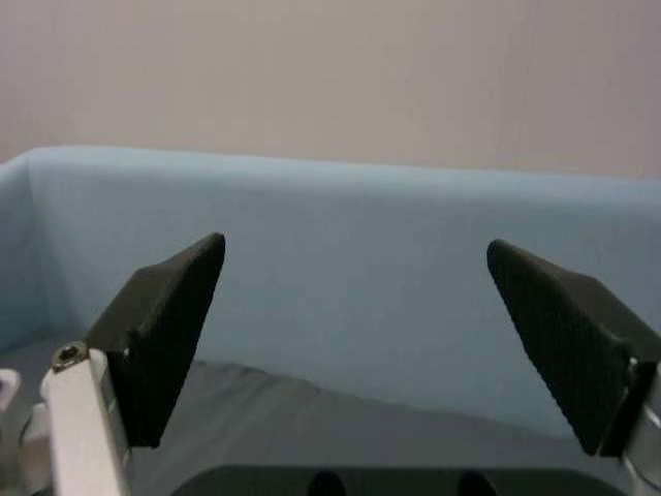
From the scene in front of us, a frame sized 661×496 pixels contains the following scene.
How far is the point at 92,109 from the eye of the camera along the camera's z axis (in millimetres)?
859

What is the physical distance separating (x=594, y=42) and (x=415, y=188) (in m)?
0.358

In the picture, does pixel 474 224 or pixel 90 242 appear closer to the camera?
pixel 474 224

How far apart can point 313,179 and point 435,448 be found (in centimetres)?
44.2

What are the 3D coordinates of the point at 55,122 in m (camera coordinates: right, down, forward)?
(-0.743, -0.260, 0.903)

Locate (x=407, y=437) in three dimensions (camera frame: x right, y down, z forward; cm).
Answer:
(14.6, 25.8, 61.1)

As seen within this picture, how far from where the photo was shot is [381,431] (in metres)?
0.621

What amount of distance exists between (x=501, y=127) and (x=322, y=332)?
48.0 cm

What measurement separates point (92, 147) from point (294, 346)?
0.615 m

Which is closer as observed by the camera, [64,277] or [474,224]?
[474,224]

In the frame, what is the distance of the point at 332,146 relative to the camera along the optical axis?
0.731m

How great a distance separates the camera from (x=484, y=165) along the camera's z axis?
2.188ft

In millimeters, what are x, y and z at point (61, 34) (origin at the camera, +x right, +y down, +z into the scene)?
(-666, -403, 829)

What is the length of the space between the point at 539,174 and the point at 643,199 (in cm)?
15.4

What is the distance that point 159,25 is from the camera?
2.486 ft

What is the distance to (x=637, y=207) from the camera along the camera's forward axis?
549 mm

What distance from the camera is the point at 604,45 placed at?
0.580 meters

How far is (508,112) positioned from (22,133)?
1.252 m

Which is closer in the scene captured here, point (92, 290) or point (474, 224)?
point (474, 224)

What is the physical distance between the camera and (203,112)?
0.783 m

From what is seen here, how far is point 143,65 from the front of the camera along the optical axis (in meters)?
0.792
